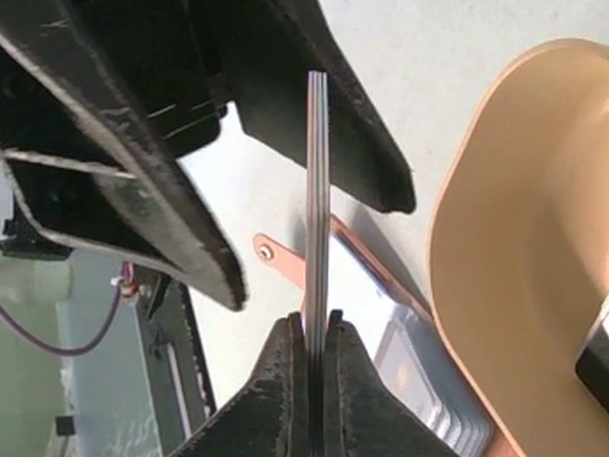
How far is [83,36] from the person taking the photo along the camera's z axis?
15.7cm

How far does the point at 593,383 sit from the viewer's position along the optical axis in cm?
22.0

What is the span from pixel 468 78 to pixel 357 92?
14.6 centimetres

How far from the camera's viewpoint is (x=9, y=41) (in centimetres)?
15.2

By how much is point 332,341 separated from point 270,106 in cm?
8.8

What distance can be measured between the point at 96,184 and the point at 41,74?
0.045 meters

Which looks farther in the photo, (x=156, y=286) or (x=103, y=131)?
(x=156, y=286)

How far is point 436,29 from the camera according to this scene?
1.055 ft

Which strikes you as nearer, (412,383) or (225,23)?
(225,23)

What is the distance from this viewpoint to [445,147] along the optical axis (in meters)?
0.314

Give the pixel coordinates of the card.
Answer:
(315,194)

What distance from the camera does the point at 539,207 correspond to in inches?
9.84

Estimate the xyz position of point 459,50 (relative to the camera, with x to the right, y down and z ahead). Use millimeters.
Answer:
(63, -71, 306)

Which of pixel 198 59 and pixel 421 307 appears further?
pixel 421 307

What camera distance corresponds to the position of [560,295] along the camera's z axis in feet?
0.798

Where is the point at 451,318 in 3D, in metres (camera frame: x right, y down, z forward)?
(0.047, 0.029, 0.240)

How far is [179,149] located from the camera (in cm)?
21.9

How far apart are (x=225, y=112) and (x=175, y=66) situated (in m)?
0.022
